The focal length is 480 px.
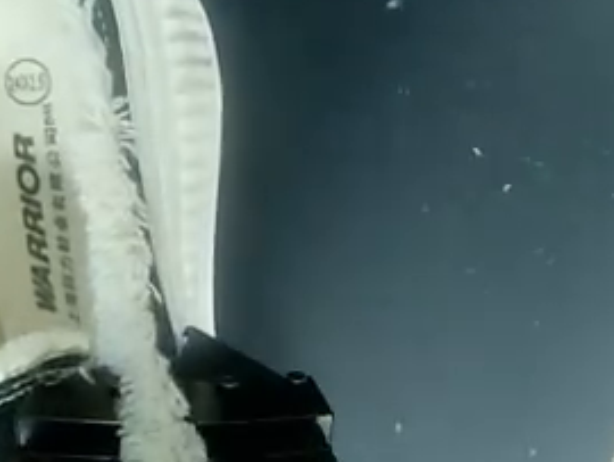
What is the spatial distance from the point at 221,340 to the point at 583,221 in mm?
159

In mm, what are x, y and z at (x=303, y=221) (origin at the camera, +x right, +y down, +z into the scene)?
(-1, -3, 180)

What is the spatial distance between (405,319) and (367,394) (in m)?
0.04

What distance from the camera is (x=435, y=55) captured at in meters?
0.17

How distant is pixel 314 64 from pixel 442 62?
1.89 inches

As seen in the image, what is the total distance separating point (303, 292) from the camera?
187 mm

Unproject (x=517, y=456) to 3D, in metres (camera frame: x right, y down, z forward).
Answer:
(0.112, 0.113, 0.207)

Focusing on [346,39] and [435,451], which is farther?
[435,451]

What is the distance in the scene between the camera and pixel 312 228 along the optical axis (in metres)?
0.18

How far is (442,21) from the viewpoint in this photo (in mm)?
162

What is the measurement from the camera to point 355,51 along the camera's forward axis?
0.541 ft

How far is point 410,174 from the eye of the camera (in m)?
0.17

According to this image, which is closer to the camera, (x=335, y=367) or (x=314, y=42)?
(x=314, y=42)

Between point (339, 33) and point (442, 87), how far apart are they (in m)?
0.04

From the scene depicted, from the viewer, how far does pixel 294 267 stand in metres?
0.18

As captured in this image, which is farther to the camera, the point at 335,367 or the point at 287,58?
the point at 335,367

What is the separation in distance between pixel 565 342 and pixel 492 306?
0.153 ft

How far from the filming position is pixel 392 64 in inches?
6.53

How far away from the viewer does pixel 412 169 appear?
175mm

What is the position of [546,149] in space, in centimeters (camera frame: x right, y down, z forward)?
(9.7, -2.7, 17.2)

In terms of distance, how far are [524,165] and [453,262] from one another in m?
0.05
